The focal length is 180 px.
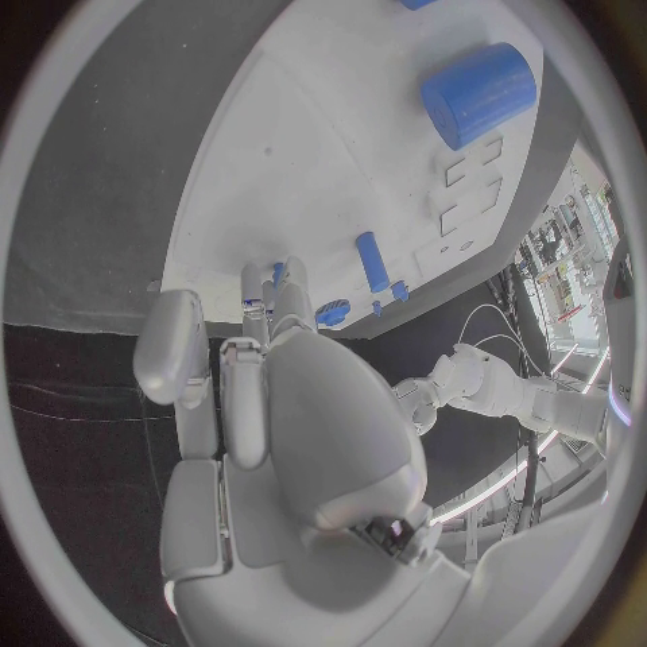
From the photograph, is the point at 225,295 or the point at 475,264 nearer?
the point at 225,295

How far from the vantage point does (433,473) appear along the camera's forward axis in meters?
0.776

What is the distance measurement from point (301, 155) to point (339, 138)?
0.067 ft

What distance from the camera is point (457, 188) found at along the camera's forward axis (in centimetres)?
10.2

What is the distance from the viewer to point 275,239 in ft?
0.391

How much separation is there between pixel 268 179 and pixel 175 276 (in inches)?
4.41

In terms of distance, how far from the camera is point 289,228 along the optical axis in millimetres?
114

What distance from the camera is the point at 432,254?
0.697ft

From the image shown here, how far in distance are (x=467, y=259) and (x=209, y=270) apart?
420mm

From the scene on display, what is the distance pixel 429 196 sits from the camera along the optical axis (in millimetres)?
125

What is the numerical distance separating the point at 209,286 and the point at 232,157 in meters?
0.116

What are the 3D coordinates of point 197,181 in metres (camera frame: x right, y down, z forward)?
(-0.057, -0.054, 0.065)

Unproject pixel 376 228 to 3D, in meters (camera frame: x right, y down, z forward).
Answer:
(0.049, -0.062, 0.137)

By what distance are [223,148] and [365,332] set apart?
647 millimetres

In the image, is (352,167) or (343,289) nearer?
(352,167)

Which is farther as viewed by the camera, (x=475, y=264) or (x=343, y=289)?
(x=475, y=264)

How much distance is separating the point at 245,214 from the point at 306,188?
0.037 metres

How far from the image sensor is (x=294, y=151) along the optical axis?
0.071 meters

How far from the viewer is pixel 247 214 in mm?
94

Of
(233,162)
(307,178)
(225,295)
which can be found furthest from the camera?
(225,295)

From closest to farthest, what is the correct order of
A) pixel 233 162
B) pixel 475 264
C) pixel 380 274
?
pixel 233 162
pixel 380 274
pixel 475 264

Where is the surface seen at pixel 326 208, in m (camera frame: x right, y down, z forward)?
(0.006, -0.059, 0.108)

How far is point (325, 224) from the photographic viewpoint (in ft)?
0.392
